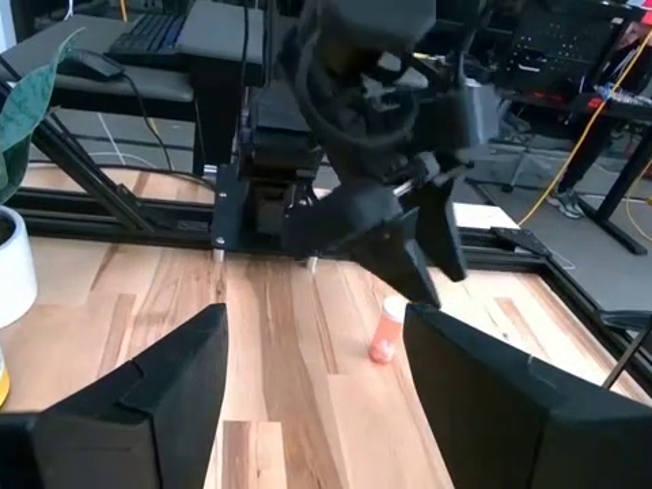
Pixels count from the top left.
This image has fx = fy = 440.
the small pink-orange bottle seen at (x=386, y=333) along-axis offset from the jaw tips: 9.5 inches
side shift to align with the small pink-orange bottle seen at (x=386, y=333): right by 3.2 inches
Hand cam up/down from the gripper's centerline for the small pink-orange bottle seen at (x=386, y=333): down
